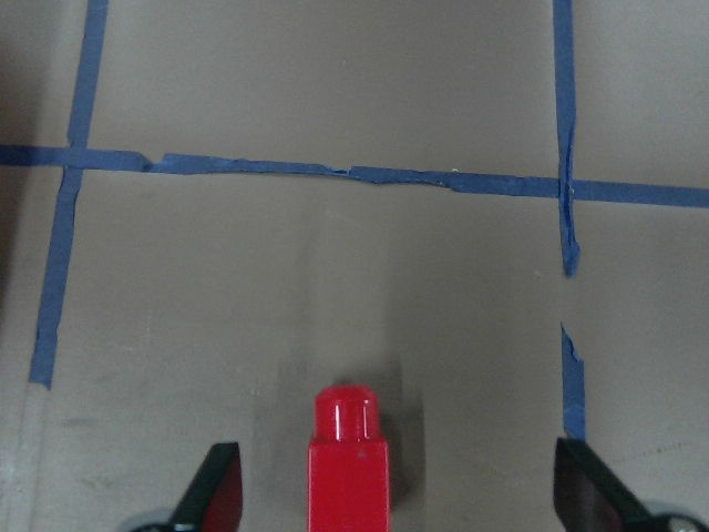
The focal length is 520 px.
How far are the gripper fingertips from the red block @ [348, 451]?
Answer: 0.046 m
